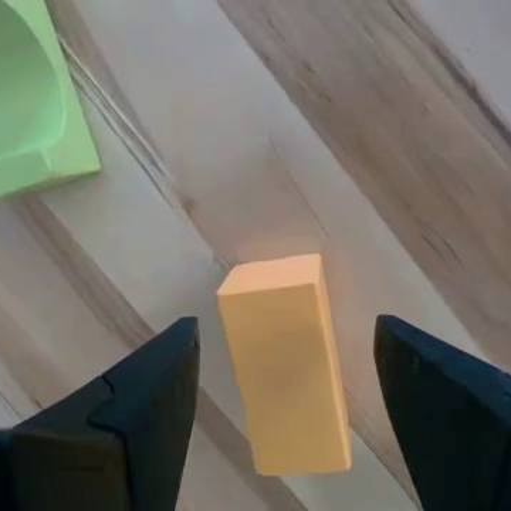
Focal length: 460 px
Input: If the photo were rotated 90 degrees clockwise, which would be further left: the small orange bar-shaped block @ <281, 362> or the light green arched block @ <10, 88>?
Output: The small orange bar-shaped block
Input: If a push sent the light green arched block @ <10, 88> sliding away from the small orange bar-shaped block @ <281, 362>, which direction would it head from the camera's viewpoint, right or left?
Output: Left
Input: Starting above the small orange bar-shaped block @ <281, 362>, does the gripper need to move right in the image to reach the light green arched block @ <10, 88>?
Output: No
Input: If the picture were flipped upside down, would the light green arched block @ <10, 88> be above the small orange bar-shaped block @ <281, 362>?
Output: No
